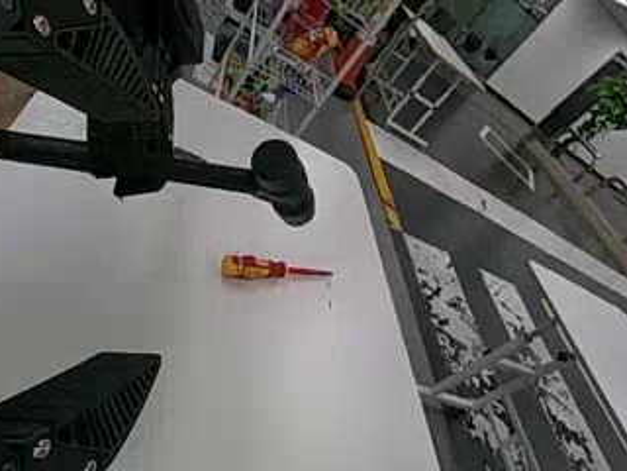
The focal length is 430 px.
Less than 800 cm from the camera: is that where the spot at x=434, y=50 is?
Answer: yes
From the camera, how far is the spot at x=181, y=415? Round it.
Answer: about 41 cm
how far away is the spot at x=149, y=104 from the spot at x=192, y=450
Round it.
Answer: about 34 cm
